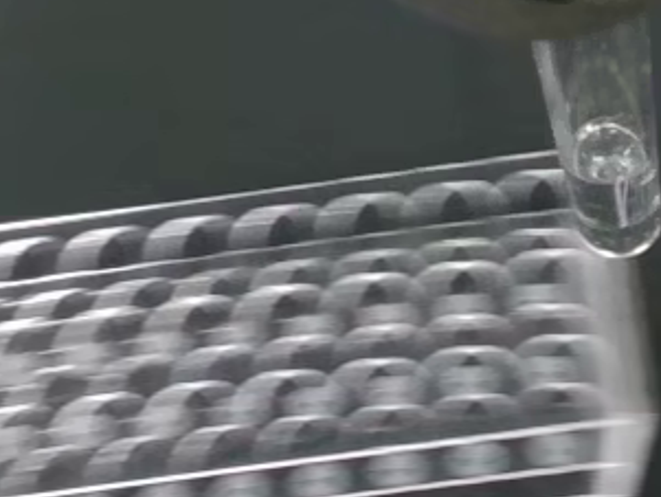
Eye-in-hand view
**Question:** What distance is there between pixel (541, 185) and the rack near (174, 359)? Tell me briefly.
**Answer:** Between pixel (541, 185) and the rack near (174, 359), the distance is 133 millimetres.

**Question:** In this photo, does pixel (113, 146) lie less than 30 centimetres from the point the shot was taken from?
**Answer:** No.

